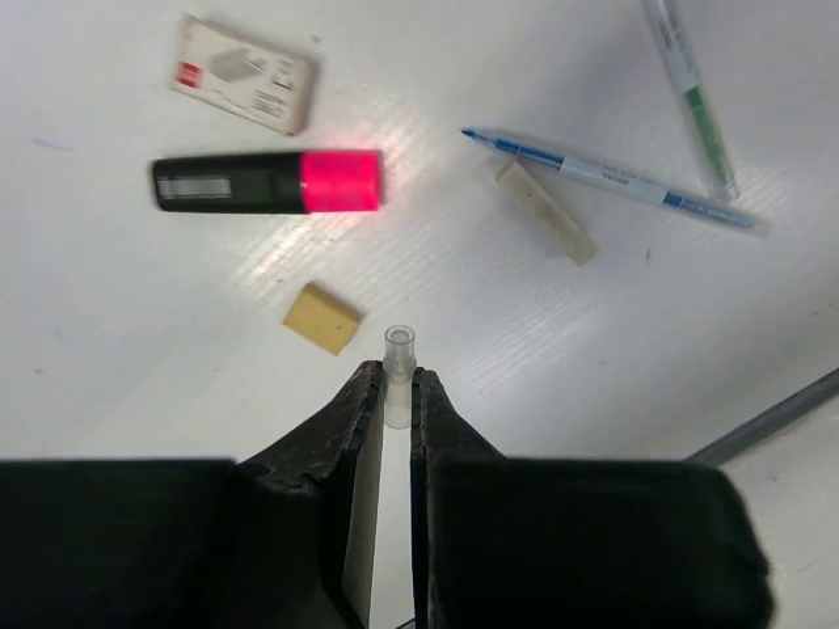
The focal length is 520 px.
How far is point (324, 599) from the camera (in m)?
0.062
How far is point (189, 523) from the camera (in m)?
0.032
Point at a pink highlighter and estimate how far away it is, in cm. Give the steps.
Position in the image: (312, 182)
Opposite edges: (154, 182), (380, 182)
Span in the image = 380 − 154 = 226 px
True span ≈ 10.4 cm
Distance from the camera = focal length × true span / span in the image = 520 × 10.4 / 226 = 23.9 cm
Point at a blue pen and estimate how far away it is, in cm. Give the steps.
Position in the image: (581, 169)
Opposite edges: (463, 131), (766, 229)
Span in the image = √((766 − 463)² + (229 − 131)²) = 318 px
True span ≈ 14.7 cm
Distance from the camera = focal length × true span / span in the image = 520 × 14.7 / 318 = 24.0 cm
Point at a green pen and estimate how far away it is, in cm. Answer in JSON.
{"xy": [665, 38], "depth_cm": 21.0}
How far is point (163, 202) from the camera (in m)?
0.236
